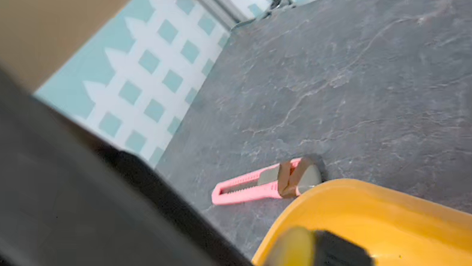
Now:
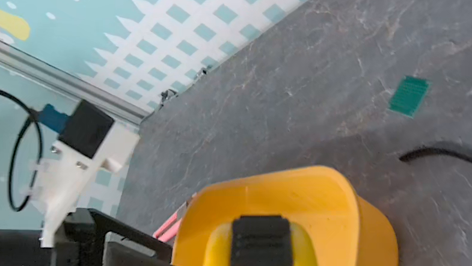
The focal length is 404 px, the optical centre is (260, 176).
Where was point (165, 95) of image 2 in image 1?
[276, 1]
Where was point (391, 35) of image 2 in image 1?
out of view
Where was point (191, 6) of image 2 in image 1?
out of view
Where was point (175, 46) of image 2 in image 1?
out of view
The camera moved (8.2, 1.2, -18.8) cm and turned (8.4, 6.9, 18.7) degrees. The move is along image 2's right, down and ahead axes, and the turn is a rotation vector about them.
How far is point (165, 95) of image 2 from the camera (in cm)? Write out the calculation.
In image 1: (276, 1)
Lens distortion: small, but non-square pixels can throw off triangulation
Depth ≈ 85.3 cm
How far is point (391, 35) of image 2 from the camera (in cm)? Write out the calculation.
In image 1: out of view, so can't triangulate
Depth ≈ 37.3 cm
